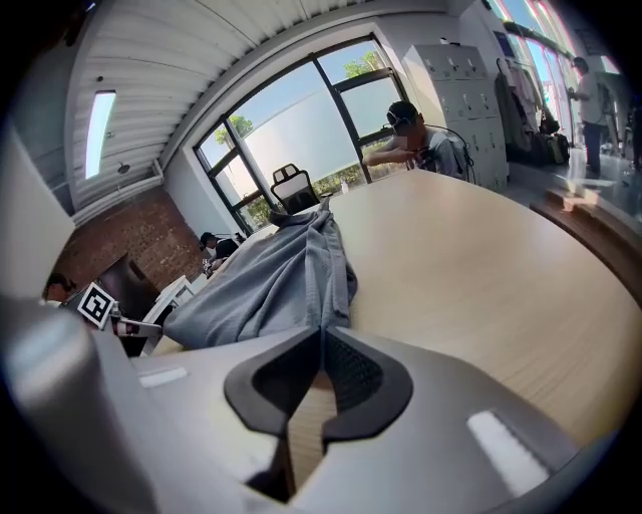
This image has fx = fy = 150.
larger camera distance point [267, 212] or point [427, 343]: point [267, 212]
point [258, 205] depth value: 2.56 m
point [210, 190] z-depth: 2.22 m
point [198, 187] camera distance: 2.09 m
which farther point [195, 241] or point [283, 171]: point [195, 241]
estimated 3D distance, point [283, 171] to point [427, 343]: 2.04 m
